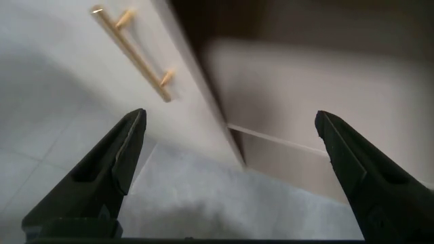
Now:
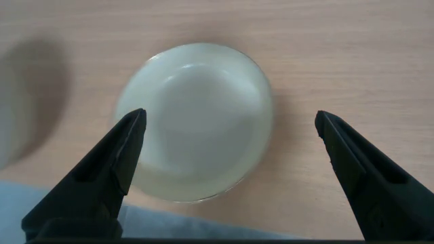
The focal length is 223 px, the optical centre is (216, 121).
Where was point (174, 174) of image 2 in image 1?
out of view
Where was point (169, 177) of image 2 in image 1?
out of view
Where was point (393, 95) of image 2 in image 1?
out of view
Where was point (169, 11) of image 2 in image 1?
out of view
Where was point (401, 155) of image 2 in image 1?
out of view
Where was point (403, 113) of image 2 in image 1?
out of view
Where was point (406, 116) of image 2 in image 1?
out of view
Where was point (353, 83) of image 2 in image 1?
out of view
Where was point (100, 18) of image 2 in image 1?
out of view
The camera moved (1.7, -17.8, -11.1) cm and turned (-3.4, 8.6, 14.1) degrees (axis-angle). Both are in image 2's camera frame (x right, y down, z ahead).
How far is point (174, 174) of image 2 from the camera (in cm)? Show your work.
In image 1: out of view, so can't triangulate
Depth by eye ≈ 16.8 cm
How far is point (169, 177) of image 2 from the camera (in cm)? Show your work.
In image 1: out of view, so can't triangulate
Depth by eye ≈ 16.7 cm
